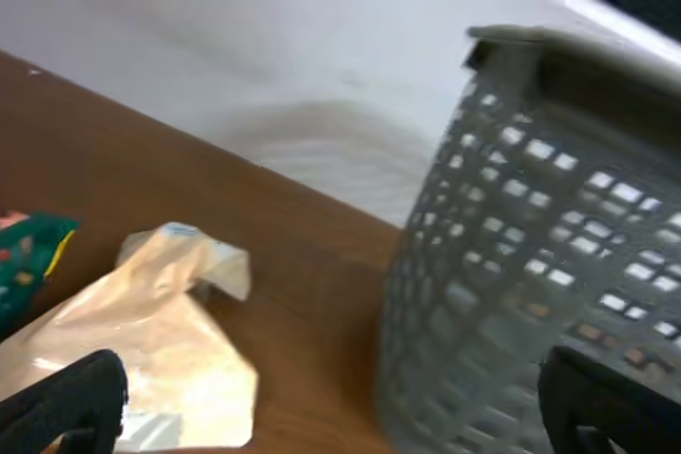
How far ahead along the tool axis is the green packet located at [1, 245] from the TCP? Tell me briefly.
Close to 13.7 centimetres.
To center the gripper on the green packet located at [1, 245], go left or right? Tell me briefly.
left
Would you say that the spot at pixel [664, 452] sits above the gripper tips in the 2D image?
No.
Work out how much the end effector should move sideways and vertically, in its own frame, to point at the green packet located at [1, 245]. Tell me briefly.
Shift 19.9 centimetres to the left and 4.1 centimetres down.
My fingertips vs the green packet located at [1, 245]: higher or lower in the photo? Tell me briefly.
In the photo, the fingertips appear lower than the green packet located at [1, 245].
